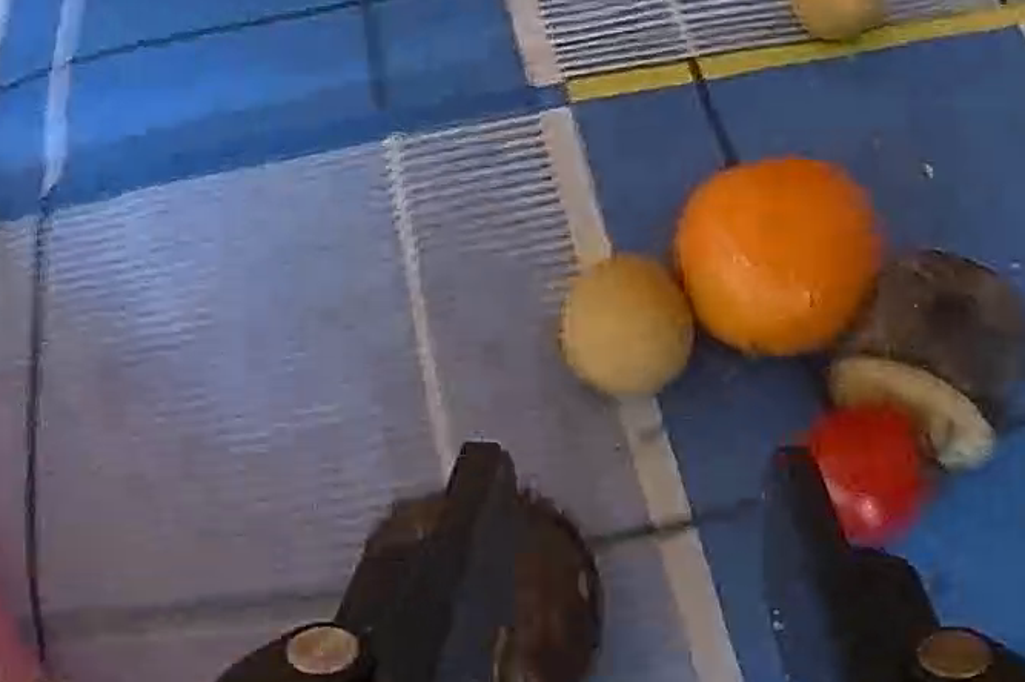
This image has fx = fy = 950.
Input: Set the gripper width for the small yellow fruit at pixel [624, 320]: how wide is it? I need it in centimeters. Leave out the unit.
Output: 2.6
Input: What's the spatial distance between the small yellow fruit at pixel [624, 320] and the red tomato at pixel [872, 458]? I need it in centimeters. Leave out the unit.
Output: 5.3
